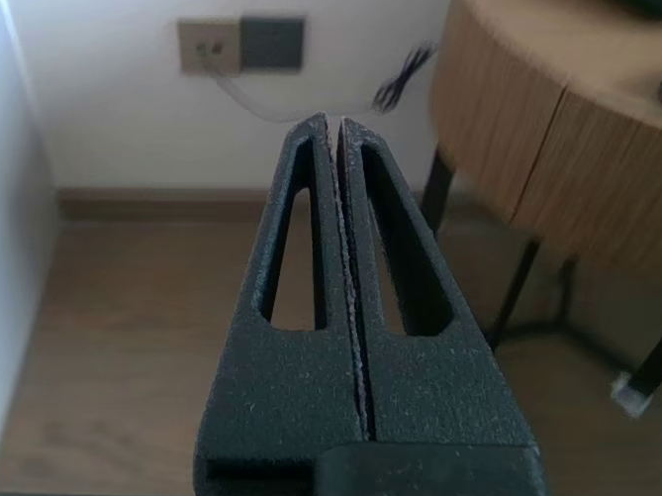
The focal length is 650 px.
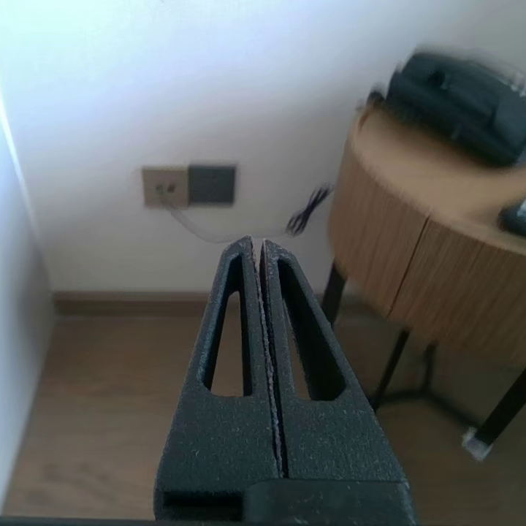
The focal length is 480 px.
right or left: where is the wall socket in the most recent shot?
left
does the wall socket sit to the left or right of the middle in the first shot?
left
